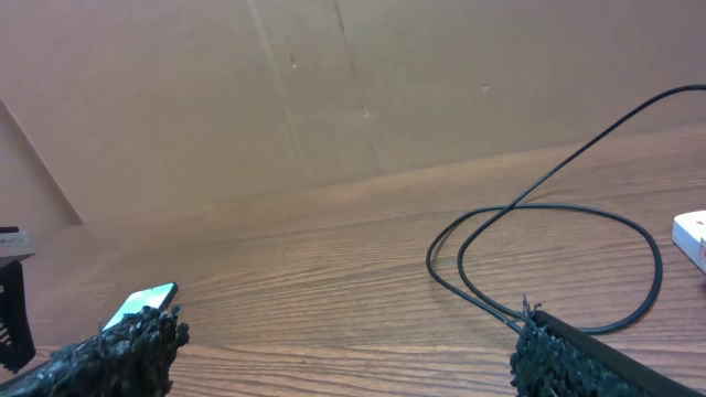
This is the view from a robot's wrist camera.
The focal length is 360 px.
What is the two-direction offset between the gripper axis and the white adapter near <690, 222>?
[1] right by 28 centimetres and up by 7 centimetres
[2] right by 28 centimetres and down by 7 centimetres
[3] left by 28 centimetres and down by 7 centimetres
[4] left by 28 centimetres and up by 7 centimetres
[2] right by 28 centimetres and down by 7 centimetres
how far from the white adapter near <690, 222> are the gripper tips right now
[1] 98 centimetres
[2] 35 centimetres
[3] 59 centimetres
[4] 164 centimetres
[2] 35 centimetres
